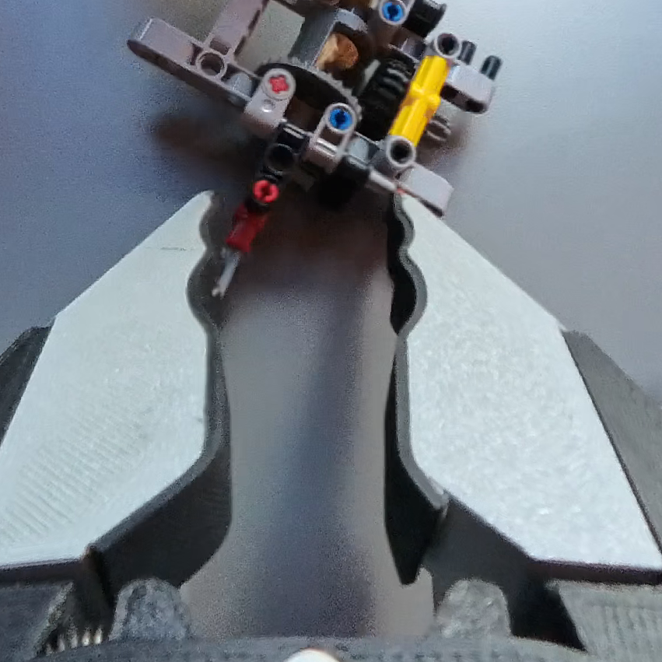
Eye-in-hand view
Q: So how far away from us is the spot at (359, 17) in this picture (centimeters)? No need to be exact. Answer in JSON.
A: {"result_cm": 15}
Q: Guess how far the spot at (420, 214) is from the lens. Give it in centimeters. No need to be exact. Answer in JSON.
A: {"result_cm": 12}
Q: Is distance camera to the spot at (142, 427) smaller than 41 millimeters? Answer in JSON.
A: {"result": false}
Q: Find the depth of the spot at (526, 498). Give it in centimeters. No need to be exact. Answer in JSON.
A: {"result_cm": 7}
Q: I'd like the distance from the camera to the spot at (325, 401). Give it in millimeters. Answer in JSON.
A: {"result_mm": 155}
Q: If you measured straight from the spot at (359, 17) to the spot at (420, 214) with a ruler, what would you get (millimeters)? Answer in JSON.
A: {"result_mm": 61}
